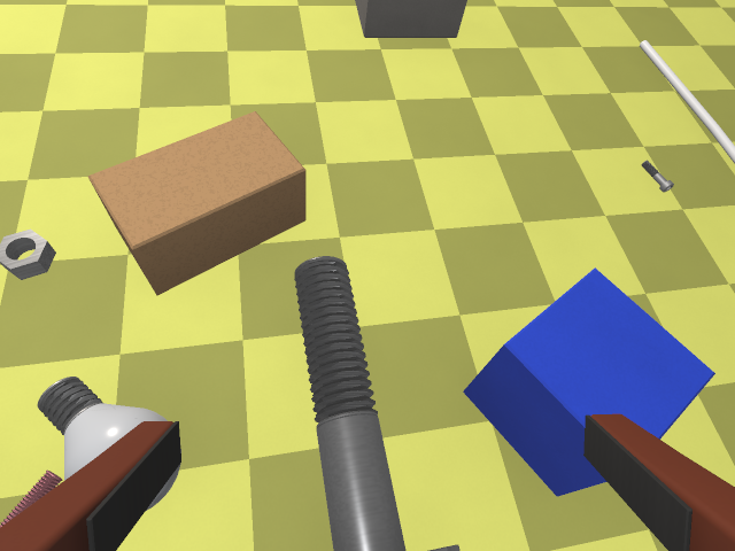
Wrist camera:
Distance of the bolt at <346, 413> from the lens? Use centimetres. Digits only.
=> 14.4
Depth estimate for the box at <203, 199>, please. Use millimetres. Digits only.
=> 178
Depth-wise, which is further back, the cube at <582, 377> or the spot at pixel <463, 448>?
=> spot at pixel <463, 448>
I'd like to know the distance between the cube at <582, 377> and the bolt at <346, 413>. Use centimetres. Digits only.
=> 7.0
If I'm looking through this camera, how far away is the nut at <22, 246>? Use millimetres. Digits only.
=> 194
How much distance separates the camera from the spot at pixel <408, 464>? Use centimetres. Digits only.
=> 17.1
